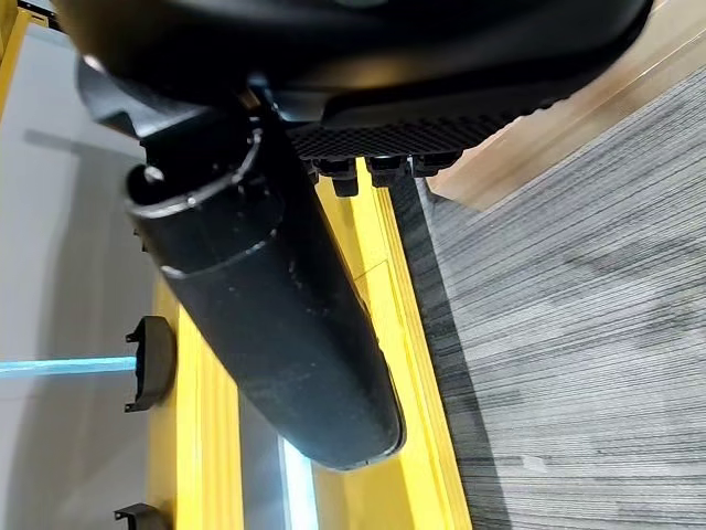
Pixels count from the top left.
<question>The point at column 654, row 452 and the point at column 683, row 427: distance? Measure in millimeters. Reply in plain English.</question>
<answer>About 59 mm apart.</answer>
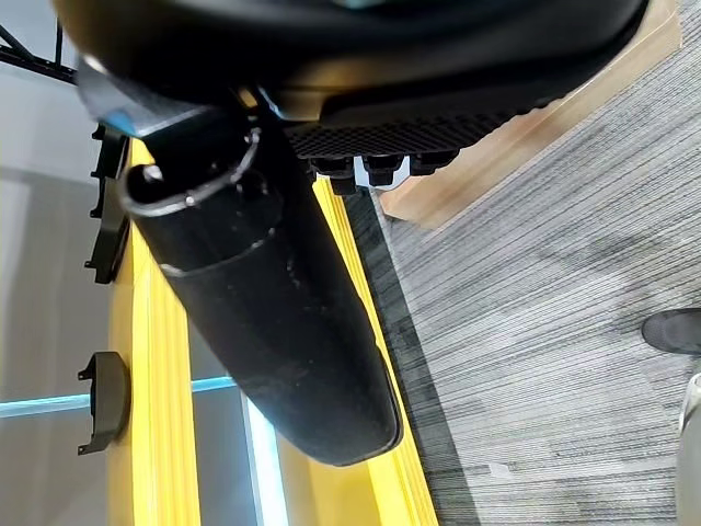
<question>The point at column 425, row 99 and the point at column 307, row 241: distance? Measure in millimeters. Reply in plain English.</question>
<answer>About 36 mm apart.</answer>
